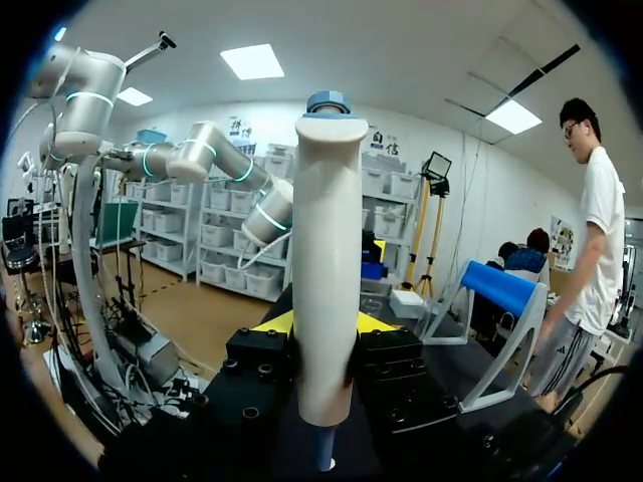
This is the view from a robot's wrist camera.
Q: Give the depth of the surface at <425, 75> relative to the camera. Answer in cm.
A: 150.2
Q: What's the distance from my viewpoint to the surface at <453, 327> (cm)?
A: 61.9
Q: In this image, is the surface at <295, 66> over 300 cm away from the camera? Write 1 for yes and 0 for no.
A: 0
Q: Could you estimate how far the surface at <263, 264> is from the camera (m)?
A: 2.487
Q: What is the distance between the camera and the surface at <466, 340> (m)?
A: 0.497
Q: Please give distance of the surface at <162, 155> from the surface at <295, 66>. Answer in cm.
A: 204.2
